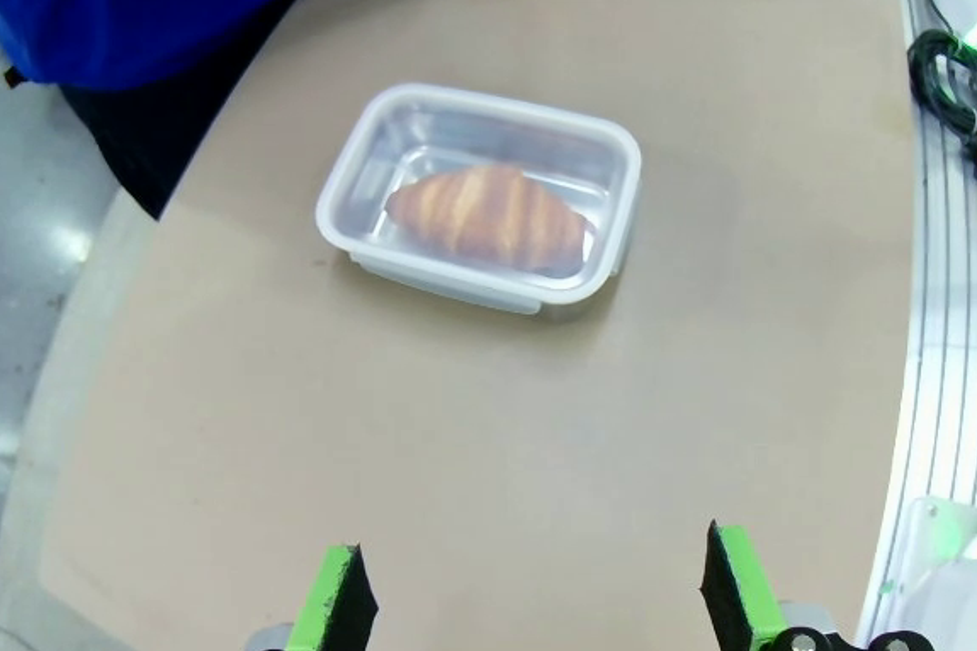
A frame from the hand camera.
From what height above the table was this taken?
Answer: 0.387 metres
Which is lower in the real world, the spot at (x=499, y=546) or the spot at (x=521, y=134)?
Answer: the spot at (x=499, y=546)
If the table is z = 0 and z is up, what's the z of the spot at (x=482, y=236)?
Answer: 0.034 metres
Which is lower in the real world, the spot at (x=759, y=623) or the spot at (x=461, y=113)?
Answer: the spot at (x=461, y=113)
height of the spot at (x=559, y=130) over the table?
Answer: 0.051 metres
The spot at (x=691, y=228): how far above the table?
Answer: 0.000 metres
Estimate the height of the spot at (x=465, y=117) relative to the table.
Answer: 0.042 metres
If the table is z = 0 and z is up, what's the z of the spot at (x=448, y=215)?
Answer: 0.035 metres
